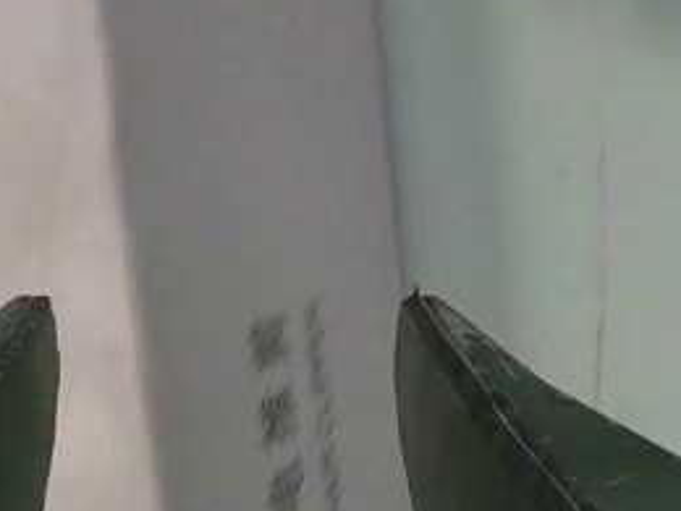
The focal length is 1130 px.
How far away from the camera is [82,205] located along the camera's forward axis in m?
0.16

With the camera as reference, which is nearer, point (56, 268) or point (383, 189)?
point (56, 268)

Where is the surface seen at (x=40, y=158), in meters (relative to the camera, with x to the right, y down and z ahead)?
(-0.045, -0.015, 0.164)

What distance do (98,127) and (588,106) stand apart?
75mm

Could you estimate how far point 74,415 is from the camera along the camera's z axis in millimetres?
171

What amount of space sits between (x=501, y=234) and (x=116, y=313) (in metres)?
0.07

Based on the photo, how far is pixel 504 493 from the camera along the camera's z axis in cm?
9.3

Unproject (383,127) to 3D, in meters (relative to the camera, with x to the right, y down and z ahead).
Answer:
(0.007, -0.023, 0.201)

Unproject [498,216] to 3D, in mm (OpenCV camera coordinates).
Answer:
(26, -7, 191)

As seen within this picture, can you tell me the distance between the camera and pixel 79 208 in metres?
0.16

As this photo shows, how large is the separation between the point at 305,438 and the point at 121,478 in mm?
33

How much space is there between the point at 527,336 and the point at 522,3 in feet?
0.18

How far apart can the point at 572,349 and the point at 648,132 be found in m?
0.04

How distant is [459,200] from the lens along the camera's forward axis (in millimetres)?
195

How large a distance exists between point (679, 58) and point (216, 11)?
68mm

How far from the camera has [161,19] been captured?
0.521 feet

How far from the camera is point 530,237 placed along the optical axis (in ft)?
0.62

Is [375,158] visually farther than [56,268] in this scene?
Yes

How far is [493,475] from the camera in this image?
0.10 meters

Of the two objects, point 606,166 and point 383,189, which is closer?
point 606,166

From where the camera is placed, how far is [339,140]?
0.19m
